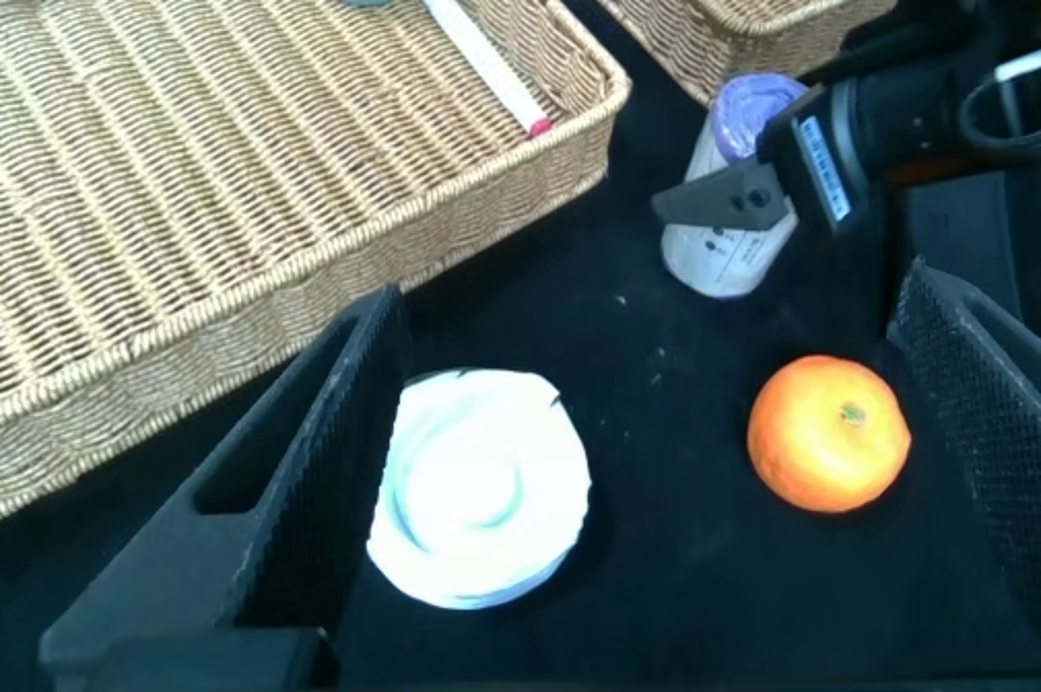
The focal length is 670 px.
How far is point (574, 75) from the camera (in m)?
0.385
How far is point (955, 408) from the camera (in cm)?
10.5
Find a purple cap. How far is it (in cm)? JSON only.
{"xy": [757, 95], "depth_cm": 30.7}
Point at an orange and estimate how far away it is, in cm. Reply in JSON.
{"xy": [829, 433], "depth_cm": 30.4}
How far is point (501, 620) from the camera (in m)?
0.290
